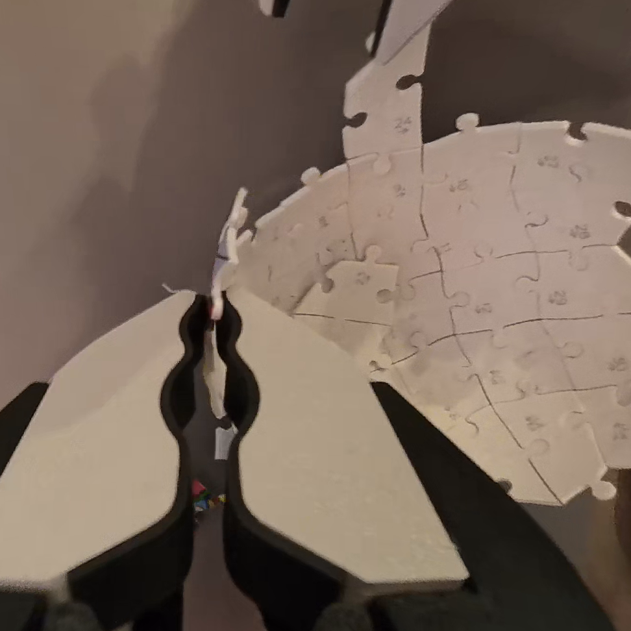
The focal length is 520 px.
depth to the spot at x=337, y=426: 9 cm
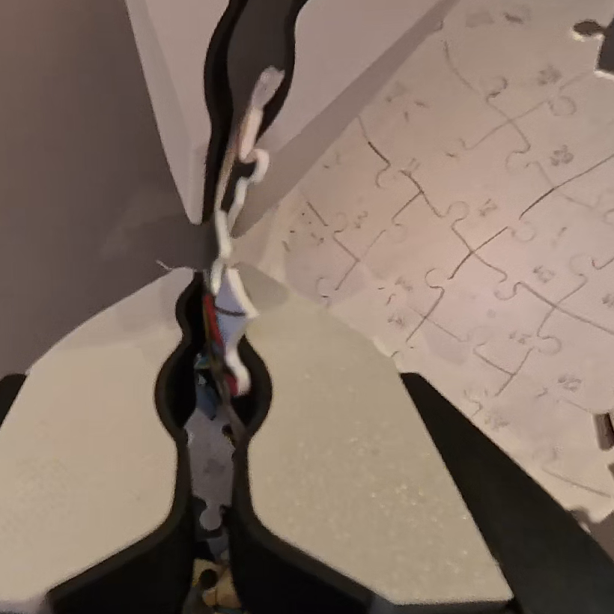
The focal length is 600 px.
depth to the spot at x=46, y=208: 15 cm
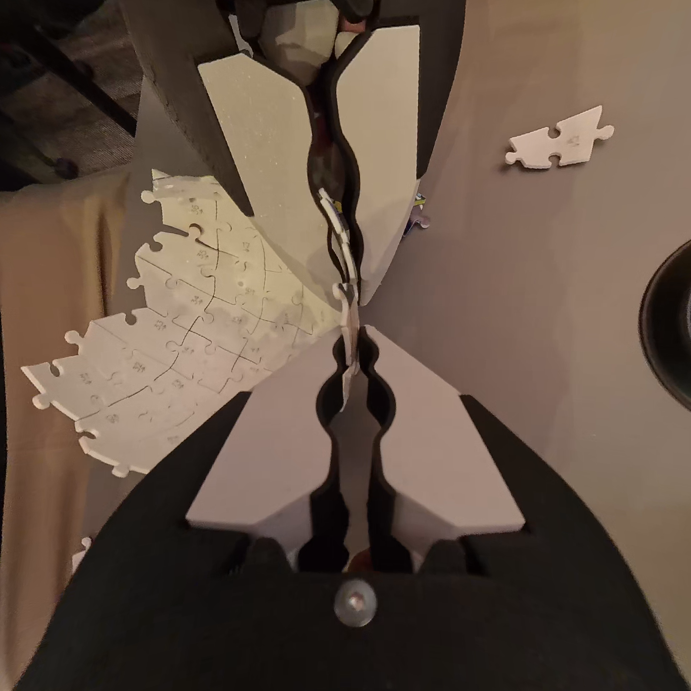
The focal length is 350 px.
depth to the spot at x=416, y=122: 12 cm
